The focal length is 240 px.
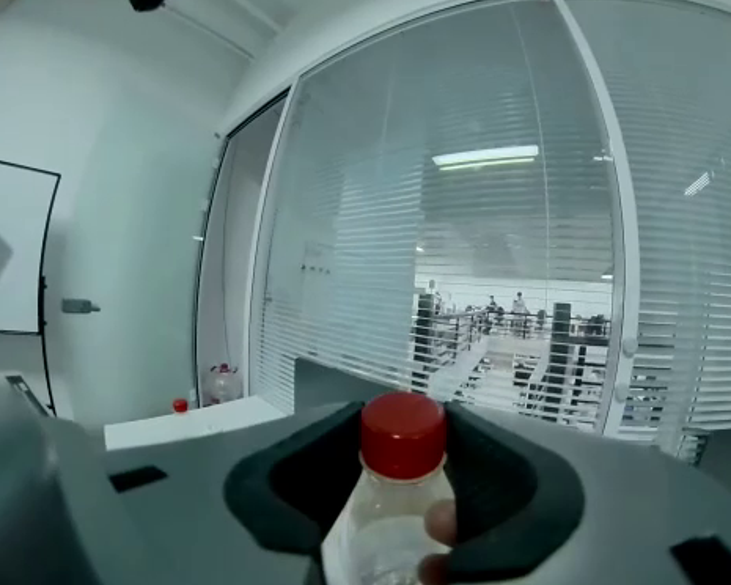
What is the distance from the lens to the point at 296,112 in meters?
1.008

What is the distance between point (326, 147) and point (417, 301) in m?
0.709

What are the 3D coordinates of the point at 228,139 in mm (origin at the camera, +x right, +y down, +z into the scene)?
(-1152, -1225, 1633)

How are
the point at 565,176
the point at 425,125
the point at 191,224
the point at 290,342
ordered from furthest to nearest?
1. the point at 191,224
2. the point at 290,342
3. the point at 425,125
4. the point at 565,176

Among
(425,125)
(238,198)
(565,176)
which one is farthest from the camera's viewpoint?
(238,198)

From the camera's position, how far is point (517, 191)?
17.98 inches

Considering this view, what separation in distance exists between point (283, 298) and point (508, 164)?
89.0 cm

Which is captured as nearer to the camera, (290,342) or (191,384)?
(290,342)

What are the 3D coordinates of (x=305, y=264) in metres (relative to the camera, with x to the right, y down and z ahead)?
(-0.222, -0.101, 0.875)

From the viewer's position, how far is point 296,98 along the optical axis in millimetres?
1032

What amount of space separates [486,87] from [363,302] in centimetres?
74.6

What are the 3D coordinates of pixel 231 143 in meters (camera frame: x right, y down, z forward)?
(-1.140, -1.204, 1.674)

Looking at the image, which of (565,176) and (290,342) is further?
(290,342)

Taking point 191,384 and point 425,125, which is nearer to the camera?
point 425,125

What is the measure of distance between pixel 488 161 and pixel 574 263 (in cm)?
32.7

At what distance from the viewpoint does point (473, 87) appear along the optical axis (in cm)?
51.4

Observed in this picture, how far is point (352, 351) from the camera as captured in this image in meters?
0.736

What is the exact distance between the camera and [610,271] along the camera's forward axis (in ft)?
1.095

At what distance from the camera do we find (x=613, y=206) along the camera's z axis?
0.322m

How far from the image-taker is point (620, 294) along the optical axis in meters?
0.312

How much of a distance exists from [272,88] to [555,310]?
6.067ft

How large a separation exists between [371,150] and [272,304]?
71.2cm

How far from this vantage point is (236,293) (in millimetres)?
2114
